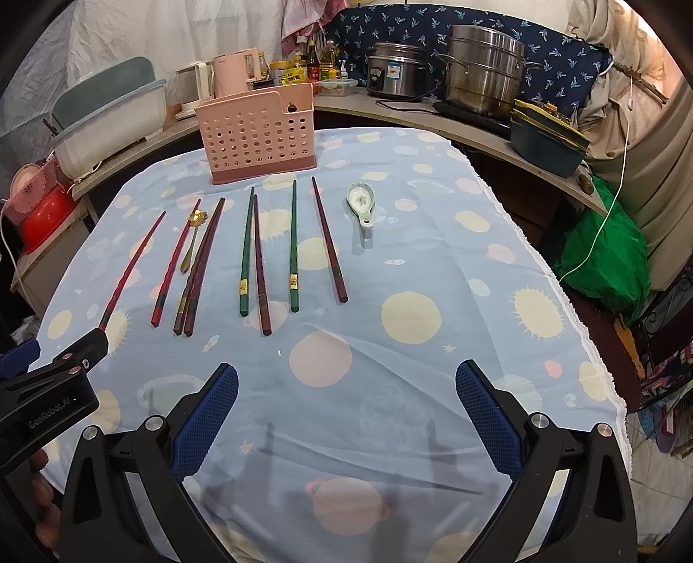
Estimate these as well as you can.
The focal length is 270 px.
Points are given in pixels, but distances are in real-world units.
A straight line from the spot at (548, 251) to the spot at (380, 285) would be 76.8 cm long.
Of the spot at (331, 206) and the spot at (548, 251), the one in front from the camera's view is the spot at (331, 206).
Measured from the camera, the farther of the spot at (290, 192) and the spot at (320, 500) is the spot at (290, 192).
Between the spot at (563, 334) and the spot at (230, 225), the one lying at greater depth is the spot at (230, 225).
